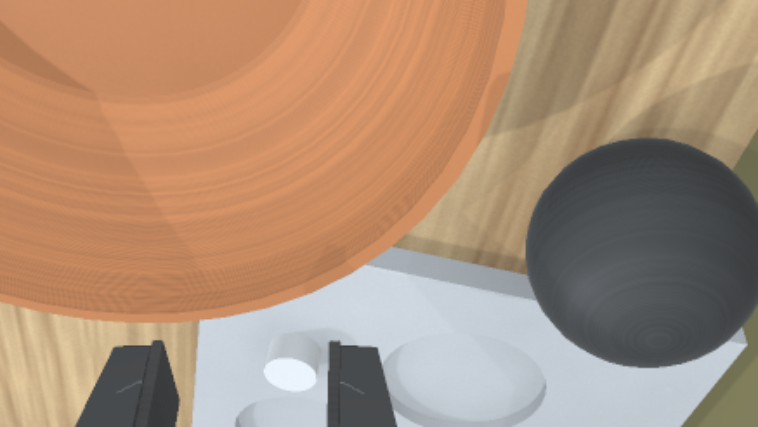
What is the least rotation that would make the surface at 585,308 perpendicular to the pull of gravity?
37 degrees.
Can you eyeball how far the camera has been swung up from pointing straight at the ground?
42 degrees.
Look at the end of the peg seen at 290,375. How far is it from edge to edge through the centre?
0.014 m.
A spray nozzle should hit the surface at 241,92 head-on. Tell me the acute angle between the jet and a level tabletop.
60 degrees.
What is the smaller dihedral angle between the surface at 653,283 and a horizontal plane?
32 degrees.
